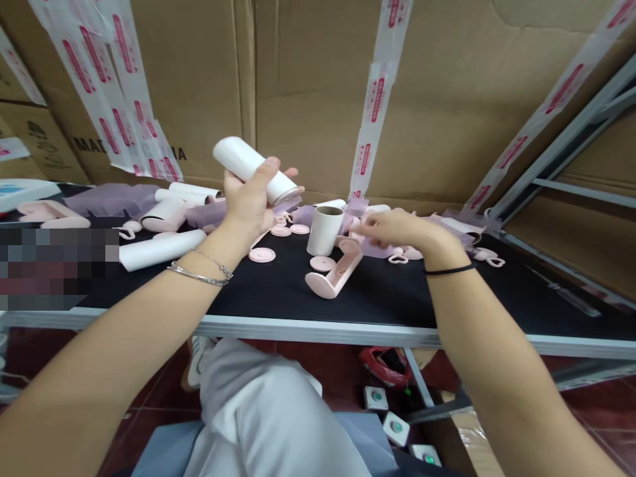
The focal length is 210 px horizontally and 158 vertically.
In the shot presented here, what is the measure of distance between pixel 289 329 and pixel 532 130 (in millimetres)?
648

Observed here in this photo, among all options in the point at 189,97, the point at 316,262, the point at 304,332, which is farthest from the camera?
the point at 189,97

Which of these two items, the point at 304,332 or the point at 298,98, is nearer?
the point at 304,332

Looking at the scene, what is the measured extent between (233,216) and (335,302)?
181mm

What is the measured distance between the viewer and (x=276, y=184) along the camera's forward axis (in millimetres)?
234

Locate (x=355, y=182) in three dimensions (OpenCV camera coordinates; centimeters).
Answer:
(8.6, -17.7, 50.3)

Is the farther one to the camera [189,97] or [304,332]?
[189,97]

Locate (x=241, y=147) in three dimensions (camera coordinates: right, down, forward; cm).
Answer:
(-8.5, -13.4, 22.7)

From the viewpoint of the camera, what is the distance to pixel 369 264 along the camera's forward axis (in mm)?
342

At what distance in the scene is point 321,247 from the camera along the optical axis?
0.329 metres

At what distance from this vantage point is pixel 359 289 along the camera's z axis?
290 mm

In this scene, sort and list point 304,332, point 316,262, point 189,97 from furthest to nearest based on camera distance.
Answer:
point 189,97 → point 316,262 → point 304,332

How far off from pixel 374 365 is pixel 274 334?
2.724 feet

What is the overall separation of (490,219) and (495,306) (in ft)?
1.555

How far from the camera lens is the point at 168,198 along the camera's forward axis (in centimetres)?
39.7

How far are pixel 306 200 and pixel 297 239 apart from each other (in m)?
0.201

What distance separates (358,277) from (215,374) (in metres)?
0.434

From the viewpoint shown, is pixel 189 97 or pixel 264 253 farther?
pixel 189 97

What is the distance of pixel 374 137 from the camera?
43.8cm

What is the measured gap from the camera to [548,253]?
0.497 metres

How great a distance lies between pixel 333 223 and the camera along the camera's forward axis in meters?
0.307

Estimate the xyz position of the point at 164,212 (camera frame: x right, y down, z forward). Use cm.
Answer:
(-26.0, -5.8, 33.9)

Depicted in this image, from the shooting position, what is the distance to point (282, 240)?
14.50 inches
